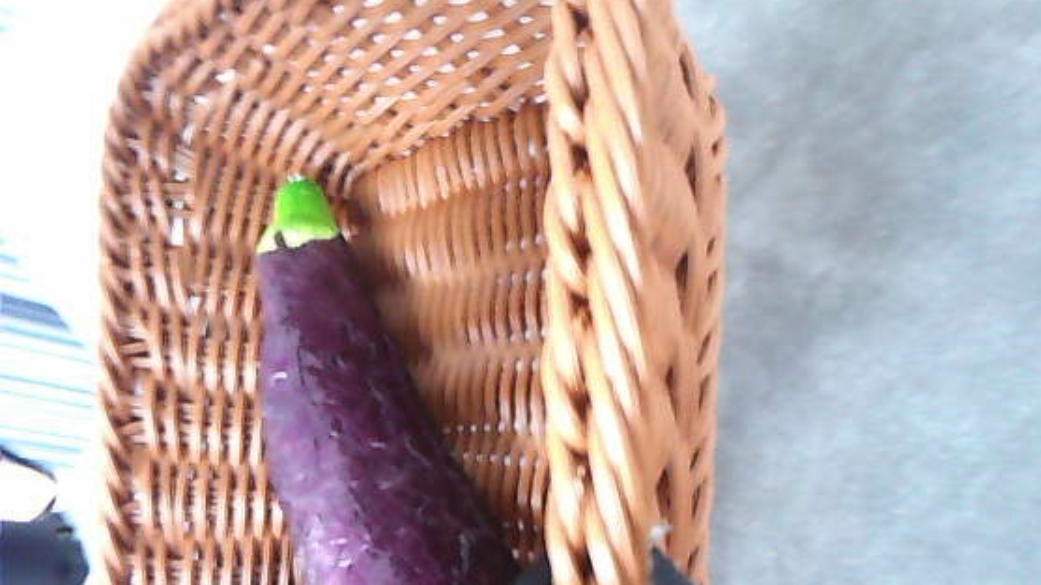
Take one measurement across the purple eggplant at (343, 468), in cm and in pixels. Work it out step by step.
Physical size ≈ 4.2 cm
Edges: (278, 503), (433, 420)
Apparent size = √((433 - 278)² + (503 - 420)²) = 176 px
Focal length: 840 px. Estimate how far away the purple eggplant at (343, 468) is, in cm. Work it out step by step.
Distance from the camera = focal length · physical size / apparent size = 840 · 4.2 / 176 = 20.0 cm
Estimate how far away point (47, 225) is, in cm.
56.3
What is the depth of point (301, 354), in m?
0.216
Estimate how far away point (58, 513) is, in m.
0.480
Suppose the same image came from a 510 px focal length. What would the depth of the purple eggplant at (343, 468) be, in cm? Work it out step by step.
Distance from the camera = focal length · physical size / apparent size = 510 · 4.2 / 176 = 12.2 cm
